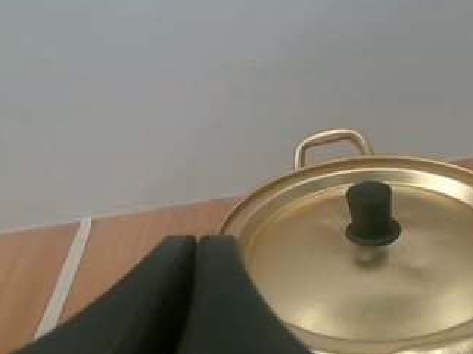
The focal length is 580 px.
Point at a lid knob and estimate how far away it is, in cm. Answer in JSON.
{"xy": [372, 227], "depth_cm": 28.9}
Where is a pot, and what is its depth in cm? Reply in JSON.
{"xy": [405, 267], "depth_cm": 27.1}
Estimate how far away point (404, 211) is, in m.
0.316
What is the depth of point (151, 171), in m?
0.502
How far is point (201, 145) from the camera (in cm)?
49.6
